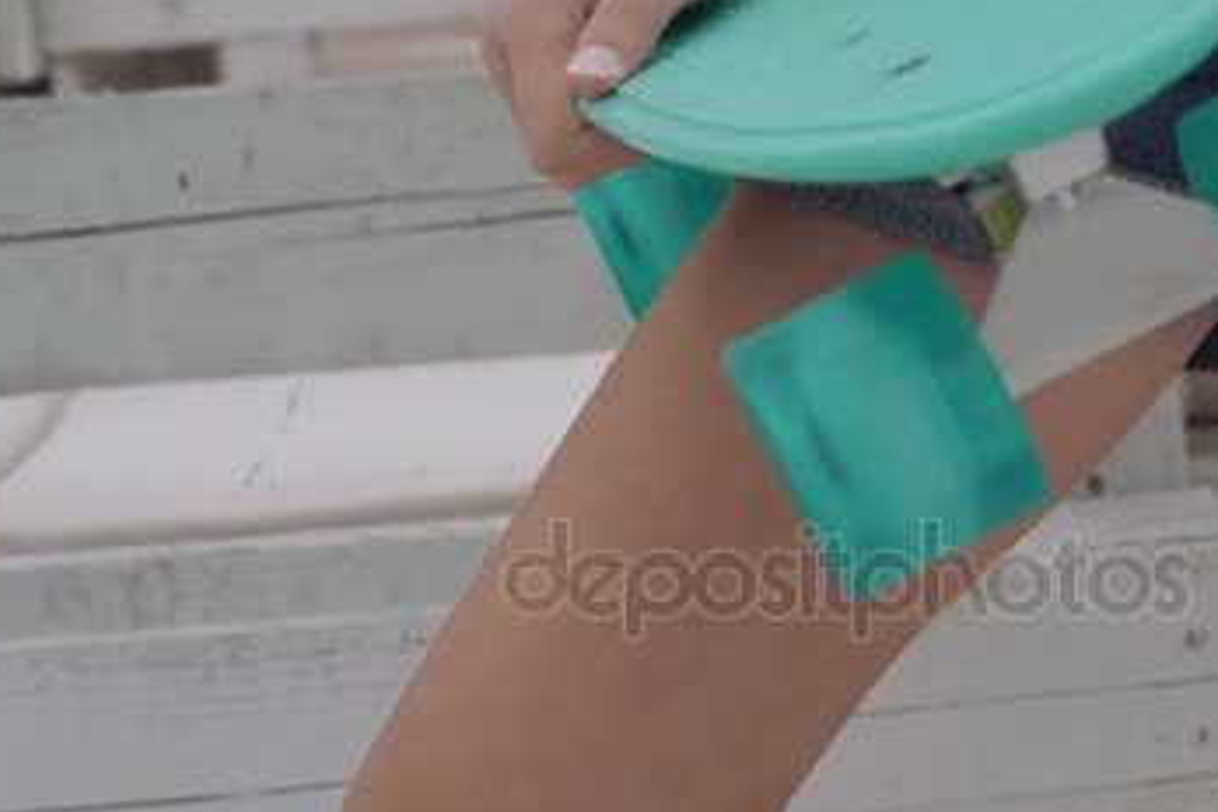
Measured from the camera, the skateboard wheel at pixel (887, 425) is 67.1 cm away.
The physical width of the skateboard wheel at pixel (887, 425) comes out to 4.8 cm.
